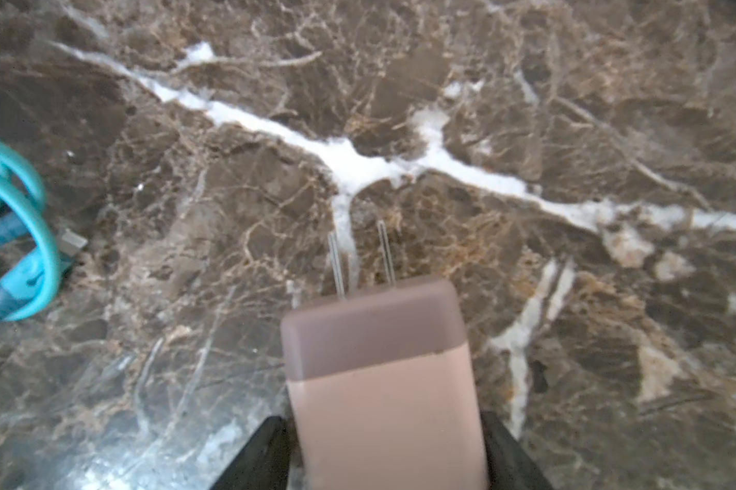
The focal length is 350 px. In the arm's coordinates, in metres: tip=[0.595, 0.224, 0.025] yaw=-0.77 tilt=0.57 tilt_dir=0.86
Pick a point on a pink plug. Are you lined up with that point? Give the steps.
Pink plug: pixel (384, 410)
Going straight down, the gripper lands at: (376, 432)
Gap right in the image ≈ 0.003 m
Gap up in the image ≈ 0.013 m
Image right, in the arm's axes = (cos(yaw), sin(yaw)) = (cos(-0.77), sin(-0.77)) = (0.718, -0.696)
Image up, in the arm's axes = (-sin(yaw), cos(yaw)) = (0.696, 0.718)
Move = gap right × image right + gap up × image up = 0.003 × (0.718, -0.696) + 0.013 × (0.696, 0.718) = (0.011, 0.007) m
New position = tip + move = (0.595, 0.224) + (0.011, 0.007) = (0.606, 0.231) m
Distance to move = √(0.011² + 0.007²) = 0.013 m
Lined up (within 0.02 m)? 0.013 < 0.02, so yes
